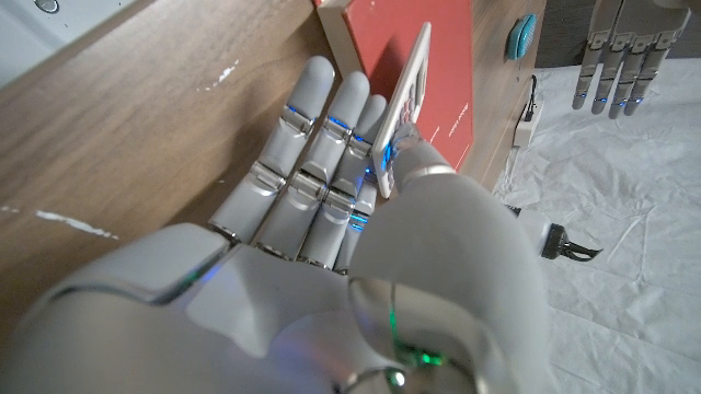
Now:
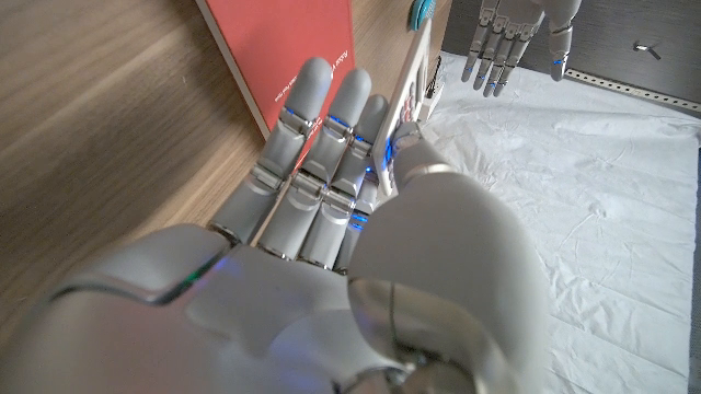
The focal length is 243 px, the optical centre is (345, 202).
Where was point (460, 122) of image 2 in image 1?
[575, 139]
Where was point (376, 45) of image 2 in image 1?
[478, 86]
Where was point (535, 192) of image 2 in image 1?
out of view
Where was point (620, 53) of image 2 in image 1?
out of view
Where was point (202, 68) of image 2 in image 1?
hidden
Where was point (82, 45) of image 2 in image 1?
hidden
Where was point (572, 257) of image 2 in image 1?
out of view
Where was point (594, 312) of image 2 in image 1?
out of view
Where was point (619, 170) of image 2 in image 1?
out of view
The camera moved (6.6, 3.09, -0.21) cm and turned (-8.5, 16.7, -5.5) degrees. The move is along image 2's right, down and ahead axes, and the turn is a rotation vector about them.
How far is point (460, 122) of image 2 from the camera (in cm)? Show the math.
In image 1: (575, 139)
Lens distortion: small
Without the rotation = (575, 139) rotated by (8.5, -16.7, 5.5) degrees = (478, 131)
Parallax in x = 478 - 460 = 18 px
Pixels from centre = 478 - 345 = 133 px
Depth = (focal length * move right - pixels from centre * move ahead) / parallax = (243 * 6.6 - 133 * (-0.21)) / 18 = (1603.8 - (-27.93)) / 18 = 1631.73 / 18 = 90.7 cm
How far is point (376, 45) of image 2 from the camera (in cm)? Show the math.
In image 1: (478, 86)
Lens distortion: small, but non-square pixels can throw off triangulation
Depth ~ 43.1 cm
